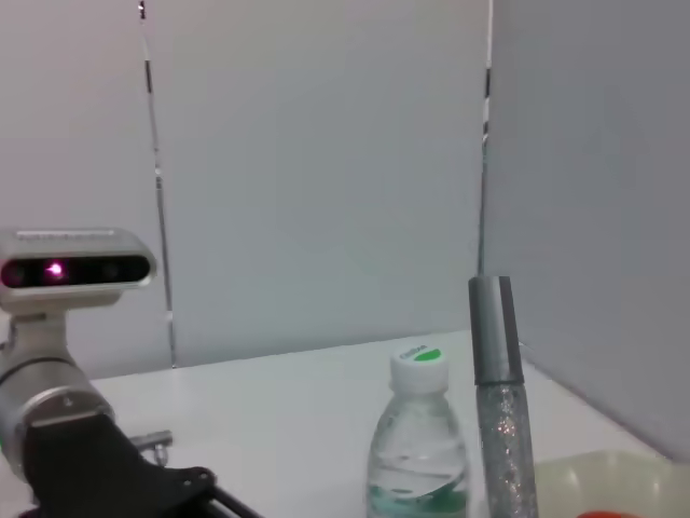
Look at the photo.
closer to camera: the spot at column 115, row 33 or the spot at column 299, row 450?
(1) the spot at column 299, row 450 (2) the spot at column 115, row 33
(1) the spot at column 299, row 450
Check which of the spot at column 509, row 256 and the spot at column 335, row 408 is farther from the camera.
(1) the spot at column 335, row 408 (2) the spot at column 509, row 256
(2) the spot at column 509, row 256
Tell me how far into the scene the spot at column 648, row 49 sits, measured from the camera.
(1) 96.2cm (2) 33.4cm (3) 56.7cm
(3) 56.7cm
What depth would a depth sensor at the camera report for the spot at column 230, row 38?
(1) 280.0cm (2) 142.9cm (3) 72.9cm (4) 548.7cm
(3) 72.9cm
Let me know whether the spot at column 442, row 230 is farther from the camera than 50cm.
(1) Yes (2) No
(1) Yes
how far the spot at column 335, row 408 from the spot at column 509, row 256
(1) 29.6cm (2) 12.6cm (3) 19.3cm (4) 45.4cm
(1) 29.6cm
